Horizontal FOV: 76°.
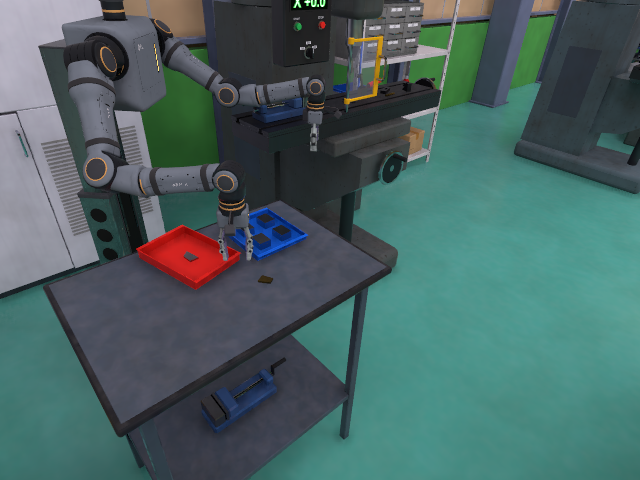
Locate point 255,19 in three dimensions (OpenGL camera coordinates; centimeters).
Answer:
(-32.2, 110.0, -204.3)

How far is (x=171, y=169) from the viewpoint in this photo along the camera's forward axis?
3.265ft

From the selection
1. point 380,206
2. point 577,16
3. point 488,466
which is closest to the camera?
point 488,466

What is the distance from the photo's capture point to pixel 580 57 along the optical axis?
3735 millimetres

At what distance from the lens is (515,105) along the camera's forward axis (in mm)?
6094

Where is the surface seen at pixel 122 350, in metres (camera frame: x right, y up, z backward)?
(-0.444, -0.248, -0.921)

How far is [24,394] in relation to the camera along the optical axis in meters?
1.823

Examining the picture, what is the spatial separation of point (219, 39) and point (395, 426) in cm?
222.7

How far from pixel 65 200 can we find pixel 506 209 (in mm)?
3176

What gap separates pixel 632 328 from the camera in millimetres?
2307

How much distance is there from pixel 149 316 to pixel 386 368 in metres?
1.328

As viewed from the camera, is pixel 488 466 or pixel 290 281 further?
pixel 488 466

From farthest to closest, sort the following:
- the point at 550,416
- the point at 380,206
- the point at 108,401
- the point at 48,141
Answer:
the point at 380,206, the point at 48,141, the point at 550,416, the point at 108,401

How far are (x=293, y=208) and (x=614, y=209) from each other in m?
3.281

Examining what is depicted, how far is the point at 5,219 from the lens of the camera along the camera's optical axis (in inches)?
83.53

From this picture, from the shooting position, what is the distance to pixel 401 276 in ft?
8.593

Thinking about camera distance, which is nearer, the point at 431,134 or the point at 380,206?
the point at 380,206

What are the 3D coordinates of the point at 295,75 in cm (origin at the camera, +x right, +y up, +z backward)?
(-13.2, 88.3, -219.9)

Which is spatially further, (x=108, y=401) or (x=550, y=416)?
(x=550, y=416)

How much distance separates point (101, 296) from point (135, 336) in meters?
0.191

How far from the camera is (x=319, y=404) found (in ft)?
4.920

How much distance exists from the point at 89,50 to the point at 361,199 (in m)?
2.618

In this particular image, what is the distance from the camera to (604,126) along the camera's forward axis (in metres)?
3.818
